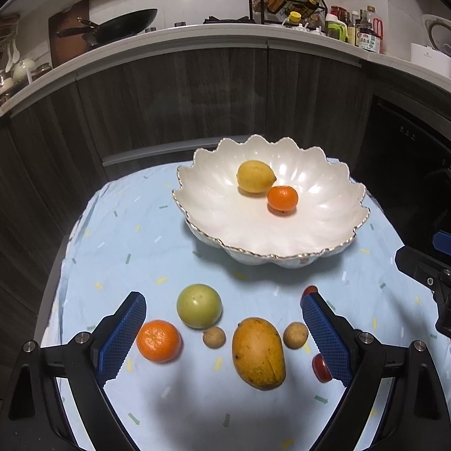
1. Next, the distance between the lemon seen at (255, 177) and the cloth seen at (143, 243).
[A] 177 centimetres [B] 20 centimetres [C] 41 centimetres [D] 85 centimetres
B
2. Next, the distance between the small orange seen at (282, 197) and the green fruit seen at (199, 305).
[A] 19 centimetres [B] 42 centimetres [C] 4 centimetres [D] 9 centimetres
A
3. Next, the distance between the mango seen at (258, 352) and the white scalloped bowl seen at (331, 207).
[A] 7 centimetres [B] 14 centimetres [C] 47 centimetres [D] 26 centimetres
D
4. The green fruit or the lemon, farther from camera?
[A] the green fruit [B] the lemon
B
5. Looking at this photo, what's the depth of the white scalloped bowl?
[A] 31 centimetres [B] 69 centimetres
A
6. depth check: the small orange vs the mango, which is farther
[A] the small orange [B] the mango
A
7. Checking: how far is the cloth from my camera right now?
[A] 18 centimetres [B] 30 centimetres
B
